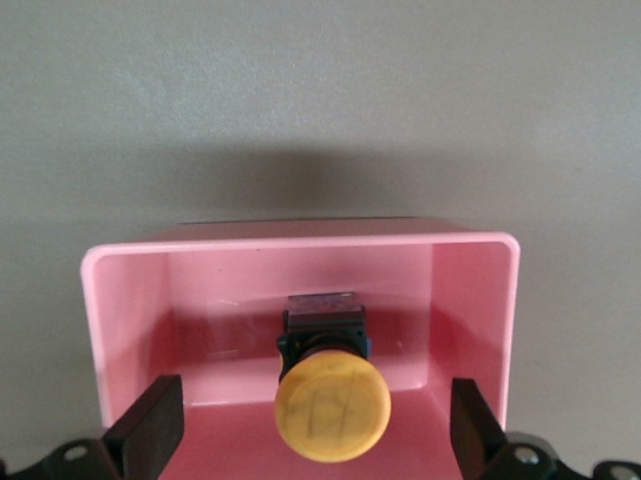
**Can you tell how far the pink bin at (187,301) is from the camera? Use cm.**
Depth: 21.3 cm.

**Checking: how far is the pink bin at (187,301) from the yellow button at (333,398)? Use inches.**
About 4.0 in.

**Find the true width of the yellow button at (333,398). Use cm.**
Somewhere near 3.7 cm.

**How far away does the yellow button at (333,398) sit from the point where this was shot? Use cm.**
14.5 cm or so.

